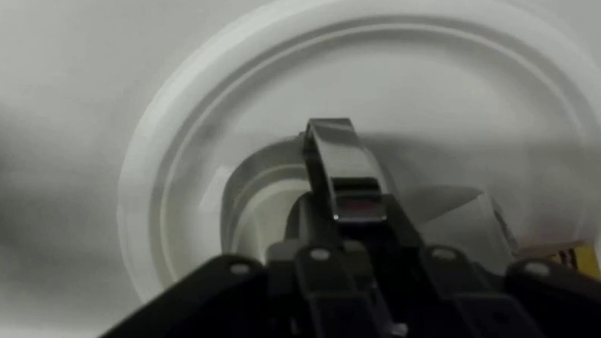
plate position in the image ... [402, 7]
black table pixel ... not in frame
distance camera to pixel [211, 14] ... 22.3 cm
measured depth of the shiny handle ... 17.4 cm
